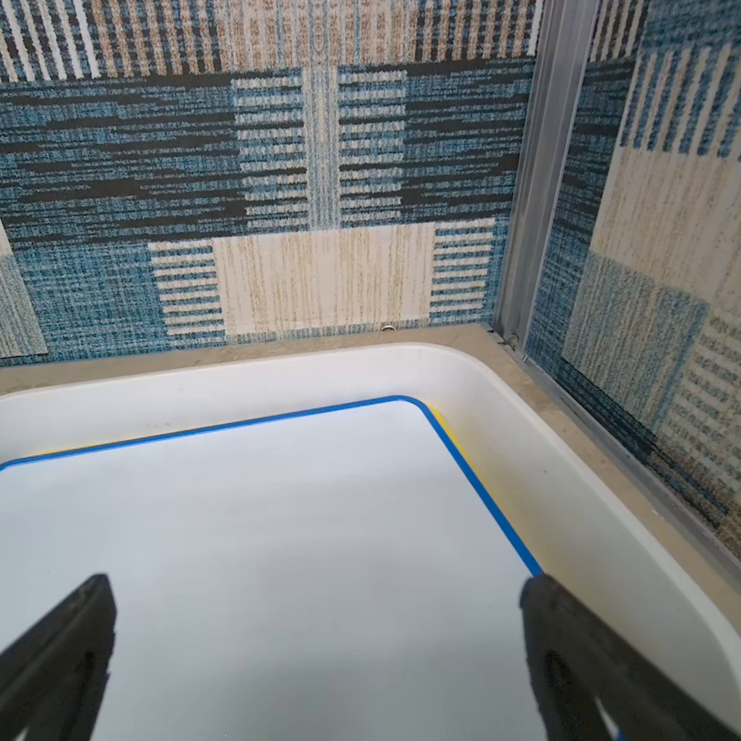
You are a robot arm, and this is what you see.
fingers to the whiteboard at (246,546) forward along the approach axis = 10.2 centimeters
the yellow strip at (447,430) left/right of gripper = Right
TCP lateral offset to the whiteboard at (246,546) = Left: 4.2 centimeters
the yellow strip at (447,430) depth = 31.2 centimeters
